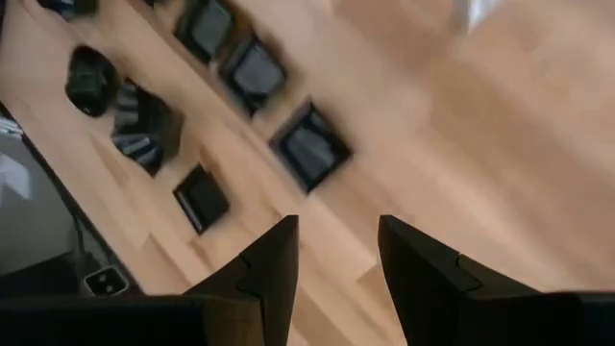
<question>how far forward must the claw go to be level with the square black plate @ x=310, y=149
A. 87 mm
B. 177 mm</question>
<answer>B.</answer>
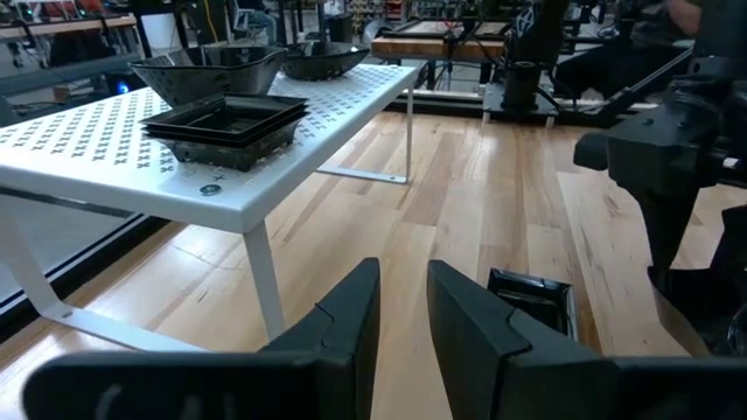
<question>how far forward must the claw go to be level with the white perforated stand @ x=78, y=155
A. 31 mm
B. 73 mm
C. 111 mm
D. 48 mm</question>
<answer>C.</answer>
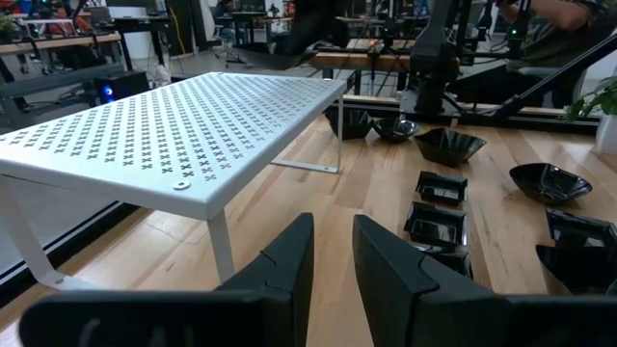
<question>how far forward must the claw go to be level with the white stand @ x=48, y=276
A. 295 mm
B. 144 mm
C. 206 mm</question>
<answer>B.</answer>
